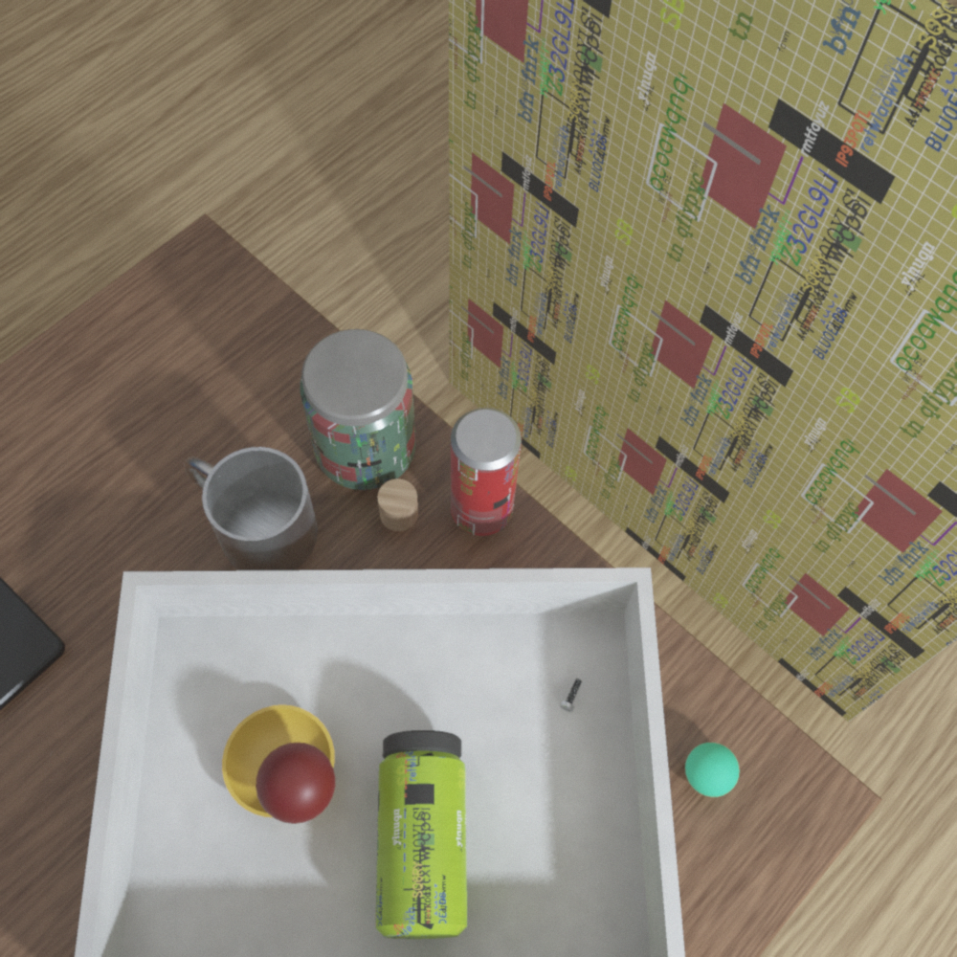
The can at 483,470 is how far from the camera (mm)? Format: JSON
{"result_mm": 841}
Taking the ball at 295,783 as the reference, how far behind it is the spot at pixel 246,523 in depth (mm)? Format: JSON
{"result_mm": 164}
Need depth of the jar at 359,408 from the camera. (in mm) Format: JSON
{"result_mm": 865}
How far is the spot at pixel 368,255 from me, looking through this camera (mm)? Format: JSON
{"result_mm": 2006}
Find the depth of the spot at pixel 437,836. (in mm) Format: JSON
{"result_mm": 789}
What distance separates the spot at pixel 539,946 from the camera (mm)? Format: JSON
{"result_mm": 817}
